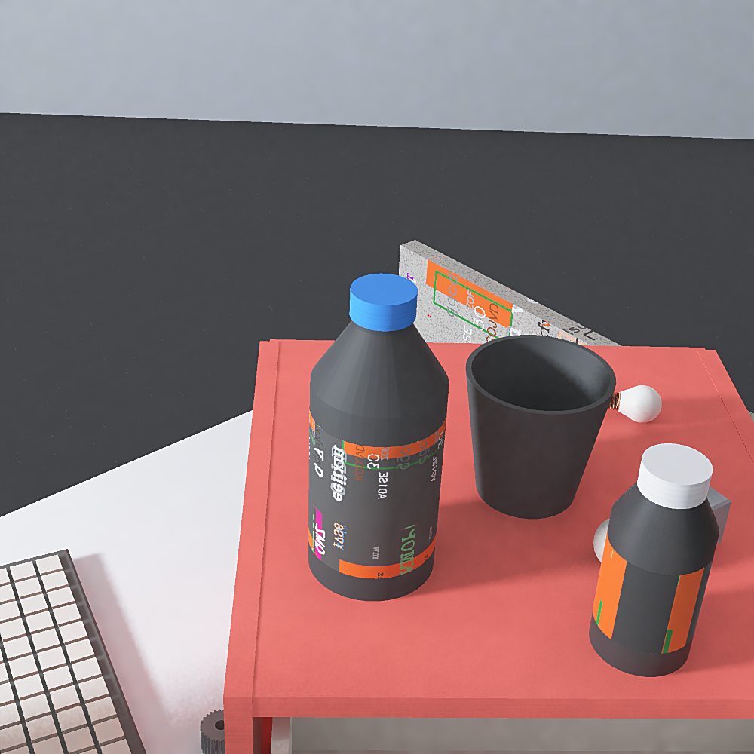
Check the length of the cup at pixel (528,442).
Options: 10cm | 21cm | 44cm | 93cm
10cm
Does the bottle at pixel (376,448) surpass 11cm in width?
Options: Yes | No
No
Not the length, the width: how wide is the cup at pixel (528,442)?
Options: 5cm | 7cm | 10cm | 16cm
7cm
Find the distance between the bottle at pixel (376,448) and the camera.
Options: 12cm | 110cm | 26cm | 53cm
53cm
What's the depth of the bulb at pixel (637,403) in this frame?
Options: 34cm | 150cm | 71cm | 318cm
71cm
